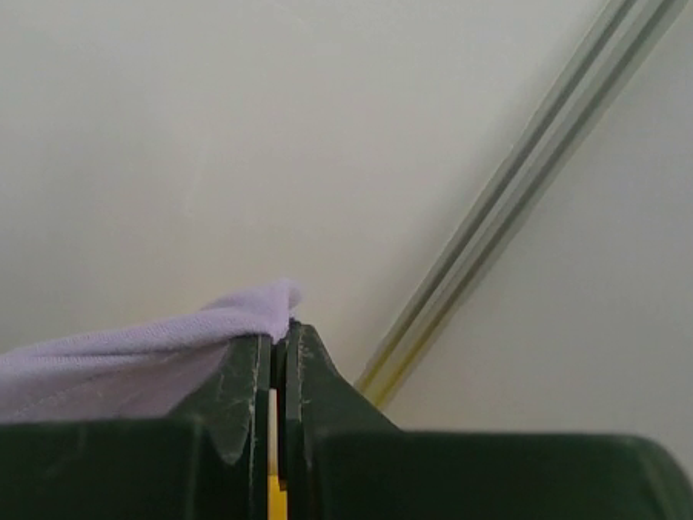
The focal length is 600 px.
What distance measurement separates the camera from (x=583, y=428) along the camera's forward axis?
437mm

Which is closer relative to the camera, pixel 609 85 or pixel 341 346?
pixel 609 85

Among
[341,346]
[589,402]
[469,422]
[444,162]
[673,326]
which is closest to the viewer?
[673,326]

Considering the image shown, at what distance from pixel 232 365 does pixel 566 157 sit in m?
0.421

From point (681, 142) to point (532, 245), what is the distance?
5.18 inches

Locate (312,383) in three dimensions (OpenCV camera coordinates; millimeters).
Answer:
(-6, 21, 100)

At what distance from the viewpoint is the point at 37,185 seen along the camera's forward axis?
389 mm

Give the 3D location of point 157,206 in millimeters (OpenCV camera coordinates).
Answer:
(-138, -39, 429)

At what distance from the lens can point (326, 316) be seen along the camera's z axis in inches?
22.36

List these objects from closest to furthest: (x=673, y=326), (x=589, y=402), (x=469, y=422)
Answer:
(x=673, y=326) < (x=589, y=402) < (x=469, y=422)

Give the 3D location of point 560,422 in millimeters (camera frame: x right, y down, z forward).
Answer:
(155, 119, 453)

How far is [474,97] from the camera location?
0.446 meters

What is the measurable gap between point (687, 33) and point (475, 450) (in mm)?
457

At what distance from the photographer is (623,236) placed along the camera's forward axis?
0.432 meters

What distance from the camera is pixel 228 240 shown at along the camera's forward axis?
47.0cm

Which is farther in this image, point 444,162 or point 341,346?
point 341,346

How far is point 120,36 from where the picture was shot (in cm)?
34.3

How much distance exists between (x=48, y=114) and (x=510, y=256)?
1.212 feet

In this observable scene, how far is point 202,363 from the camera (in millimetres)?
136

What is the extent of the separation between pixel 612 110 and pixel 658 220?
91mm

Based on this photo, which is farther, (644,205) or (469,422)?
(469,422)

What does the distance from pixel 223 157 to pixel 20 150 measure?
0.433 feet

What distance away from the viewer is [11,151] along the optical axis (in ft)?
1.207
